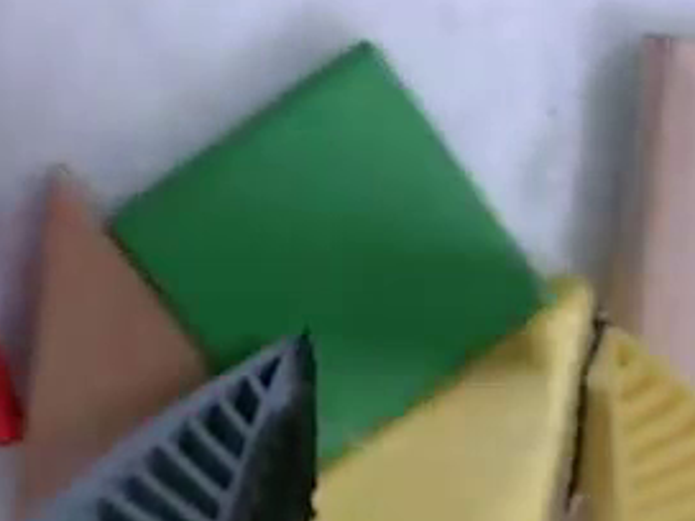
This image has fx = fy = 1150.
Input: Estimate depth: the green square @ column 336, row 233. Answer in m.
Output: 0.124
Input: Estimate the camera's range to the spot at pixel column 404, row 228. Answer in m.
Output: 0.125
Input: What's the camera depth reading for the spot at pixel column 295, row 271 in m?
Output: 0.125
Input: What's the camera depth reading for the spot at pixel column 502, row 317 in m?
Output: 0.129
Input: I'd like the distance from the camera to the spot at pixel column 663, row 249. Answer in m.
Output: 0.129
Input: Estimate how far the green square @ column 336, row 233 lies from the spot at pixel column 305, row 103 in the physical scene. Answer in m.
Output: 0.014
